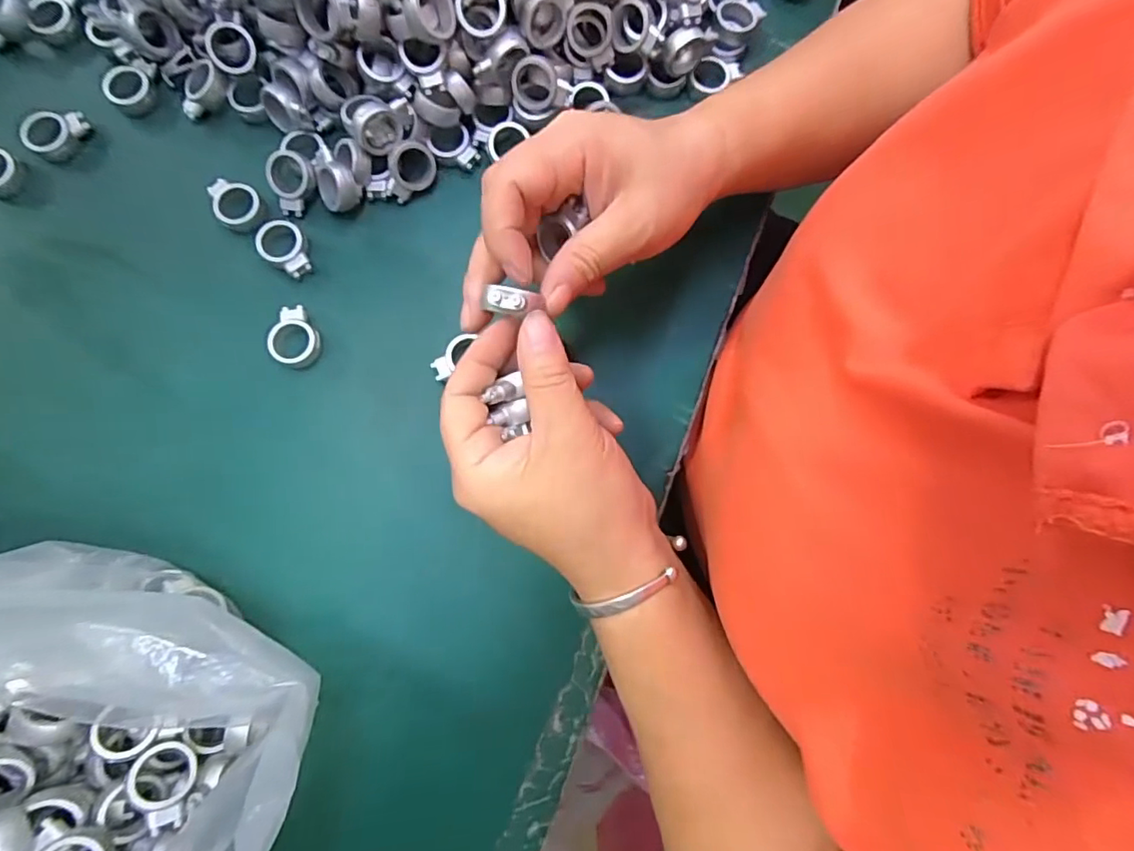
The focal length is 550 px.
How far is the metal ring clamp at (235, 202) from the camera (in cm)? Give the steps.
Endpoints: (210, 205), (262, 205)
Physical size ≈ 3.0 cm
Size in the image = 262 - 210 = 52 px
Depth = focal length · physical size / size in the image = 550 · 3.0 / 52 = 31.7 cm
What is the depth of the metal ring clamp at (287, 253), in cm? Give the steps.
Endpoints: (290, 220), (290, 277)
Physical size ≈ 3.2 cm
Size in the image = 277 - 220 = 57 px
Depth = focal length · physical size / size in the image = 550 · 3.2 / 57 = 30.9 cm
